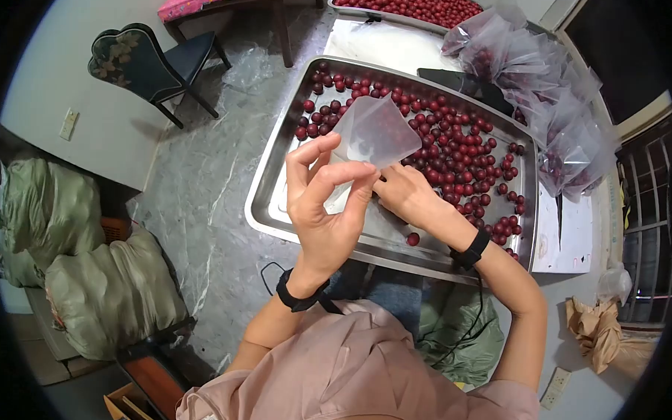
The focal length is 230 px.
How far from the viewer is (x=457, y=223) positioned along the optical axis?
280mm

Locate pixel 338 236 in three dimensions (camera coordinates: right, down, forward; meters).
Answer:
(0.002, 0.024, 0.206)

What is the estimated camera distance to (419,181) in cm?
31.6

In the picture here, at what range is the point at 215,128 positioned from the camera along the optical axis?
54.50 inches

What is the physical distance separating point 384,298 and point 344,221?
0.40m

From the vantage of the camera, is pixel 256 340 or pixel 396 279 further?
pixel 396 279

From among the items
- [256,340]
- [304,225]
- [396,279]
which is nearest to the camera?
[304,225]

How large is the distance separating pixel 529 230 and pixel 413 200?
33.4cm

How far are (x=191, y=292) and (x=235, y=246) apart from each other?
455mm

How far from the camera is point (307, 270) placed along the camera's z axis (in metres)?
0.23

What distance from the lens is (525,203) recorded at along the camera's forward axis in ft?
1.27

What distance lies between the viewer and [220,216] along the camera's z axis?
4.194 feet

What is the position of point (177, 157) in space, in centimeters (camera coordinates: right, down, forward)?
(-112.1, -36.2, 130.3)

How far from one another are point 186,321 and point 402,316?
1371 mm

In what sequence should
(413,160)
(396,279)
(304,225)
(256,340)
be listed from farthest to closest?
(396,279)
(413,160)
(256,340)
(304,225)

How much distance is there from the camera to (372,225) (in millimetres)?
406

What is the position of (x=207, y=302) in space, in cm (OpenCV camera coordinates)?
(-79.5, 57.6, 116.9)

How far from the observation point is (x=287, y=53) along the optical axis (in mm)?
1405

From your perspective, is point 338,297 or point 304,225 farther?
point 338,297

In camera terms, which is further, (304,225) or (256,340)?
(256,340)

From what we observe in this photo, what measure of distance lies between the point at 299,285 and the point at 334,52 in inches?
19.42

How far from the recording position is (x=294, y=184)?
20.1 cm

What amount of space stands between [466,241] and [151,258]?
138.2cm
